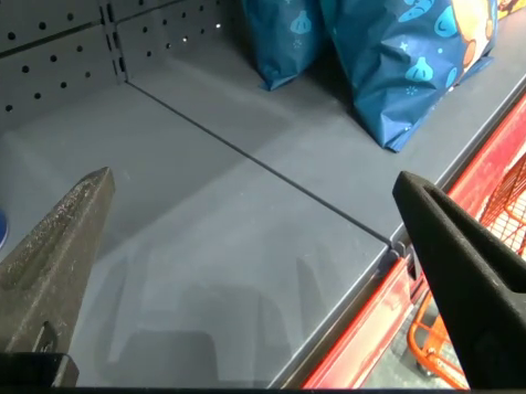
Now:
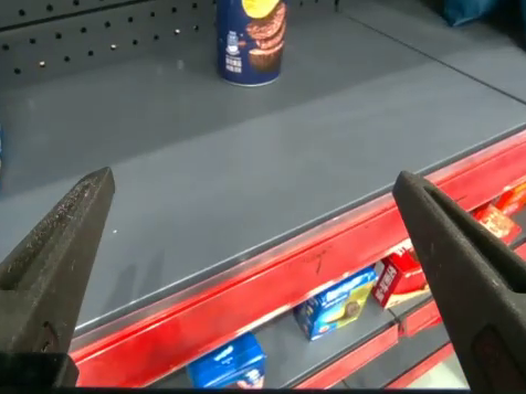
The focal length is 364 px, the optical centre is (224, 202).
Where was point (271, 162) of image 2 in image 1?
out of view
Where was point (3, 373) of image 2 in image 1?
on the gripper
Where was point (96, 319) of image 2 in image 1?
out of view
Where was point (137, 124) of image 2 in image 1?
out of view
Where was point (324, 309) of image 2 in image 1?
out of view
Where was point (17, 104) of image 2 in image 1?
out of view
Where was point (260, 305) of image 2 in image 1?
out of view
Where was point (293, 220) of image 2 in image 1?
out of view
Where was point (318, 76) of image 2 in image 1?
hidden
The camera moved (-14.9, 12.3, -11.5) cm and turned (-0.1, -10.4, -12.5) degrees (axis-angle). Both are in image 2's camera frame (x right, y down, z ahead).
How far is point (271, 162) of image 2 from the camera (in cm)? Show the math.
In image 1: out of view, so can't triangulate
Estimated depth ~ 26.8 cm
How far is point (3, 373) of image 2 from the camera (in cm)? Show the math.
In image 1: it moves with the camera, so can't triangulate
Estimated depth ~ 6.1 cm
